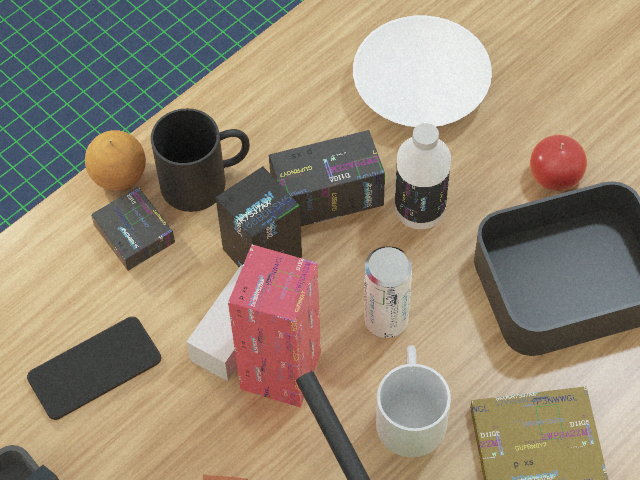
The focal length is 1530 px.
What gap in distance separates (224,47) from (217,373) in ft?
4.57

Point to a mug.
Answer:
[188,145]

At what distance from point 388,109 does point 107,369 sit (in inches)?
19.59

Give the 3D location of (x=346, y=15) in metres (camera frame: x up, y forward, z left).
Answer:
(0.303, 2.061, -0.036)

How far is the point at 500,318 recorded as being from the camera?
180.2 cm

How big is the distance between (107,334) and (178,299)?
0.315 feet

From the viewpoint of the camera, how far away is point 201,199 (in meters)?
1.89

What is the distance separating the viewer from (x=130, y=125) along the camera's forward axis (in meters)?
2.98

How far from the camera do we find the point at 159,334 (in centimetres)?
182.2

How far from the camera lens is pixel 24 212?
2.88 metres

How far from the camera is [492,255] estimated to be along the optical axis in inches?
73.46

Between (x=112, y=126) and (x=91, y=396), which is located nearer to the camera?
(x=91, y=396)

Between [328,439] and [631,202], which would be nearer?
[328,439]

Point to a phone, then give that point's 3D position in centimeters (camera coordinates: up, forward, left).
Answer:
(93, 367), at (-14.9, 179.2, 26.6)

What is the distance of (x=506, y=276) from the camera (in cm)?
185.1

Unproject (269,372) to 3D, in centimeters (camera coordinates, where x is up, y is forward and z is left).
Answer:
(-14.9, 171.4, 5.7)

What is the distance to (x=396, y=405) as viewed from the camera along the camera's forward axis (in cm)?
176.6

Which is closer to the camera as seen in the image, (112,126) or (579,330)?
(579,330)

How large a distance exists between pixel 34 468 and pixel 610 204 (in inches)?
29.93
